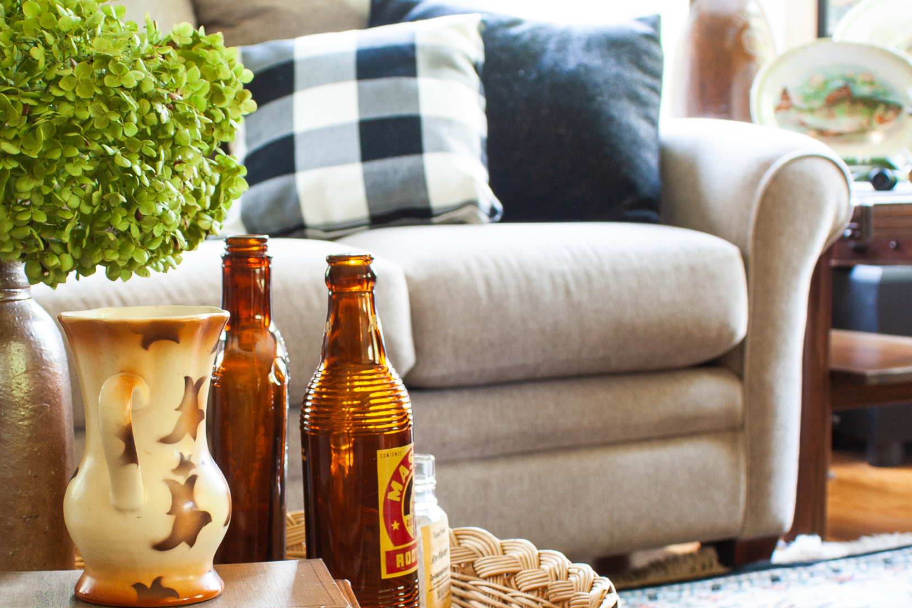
Operator: How far would I have to move to get from the sofa cushion at (564,298) to the cream ceramic pitcher at (145,455) in a straight line?
Robot: 4.5 ft
Operator: Looking at this photo, is the sofa cushion at (564,298) farther from the camera than the amber glass bottle at (363,461)?
Robot: yes
Operator: I'd like the distance from the camera to the spot at pixel (523,347).
Robot: 7.4 ft
Operator: Is it the spot at pixel (272,196) or the cream ceramic pitcher at (145,455) that's closer to the camera?
Robot: the cream ceramic pitcher at (145,455)
Operator: Identify the one closer to the camera: the spot at pixel (38,473) or the spot at pixel (611,124).
Robot: the spot at pixel (38,473)
Operator: dist the spot at pixel (523,347) to the amber glass bottle at (363,461)?
Robot: 4.0 ft
